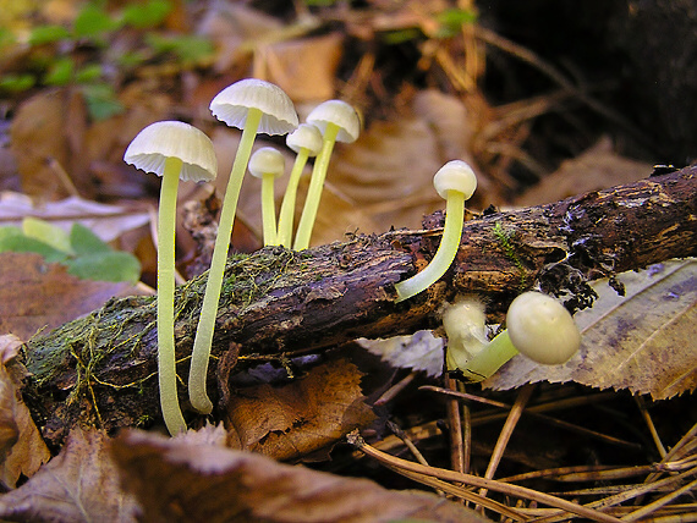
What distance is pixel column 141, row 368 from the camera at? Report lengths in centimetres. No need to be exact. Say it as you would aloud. twelve centimetres
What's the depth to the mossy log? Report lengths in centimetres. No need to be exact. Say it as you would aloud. eleven centimetres
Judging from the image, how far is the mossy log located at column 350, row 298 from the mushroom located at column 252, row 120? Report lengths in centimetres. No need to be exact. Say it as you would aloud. three centimetres
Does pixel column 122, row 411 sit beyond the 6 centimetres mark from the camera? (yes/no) yes
